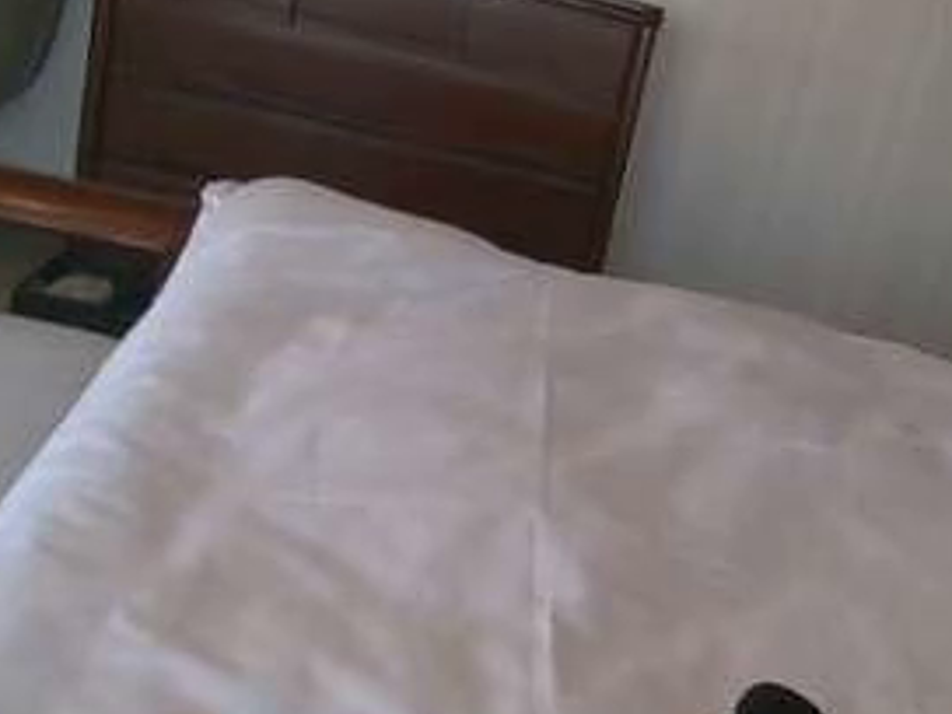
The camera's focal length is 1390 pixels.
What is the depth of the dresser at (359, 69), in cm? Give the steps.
True size: about 111.5 cm
Opposite edges: (97, 22), (634, 120)
Size in the image = sqrt((634 - 97)^2 + (120 - 22)^2) = 546 px
Distance from the camera = focal length * true size / size in the image = 1390 * 111.5 / 546 = 283.9 cm
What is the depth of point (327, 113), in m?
2.907
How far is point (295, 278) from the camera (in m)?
1.247
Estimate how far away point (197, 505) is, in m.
0.799
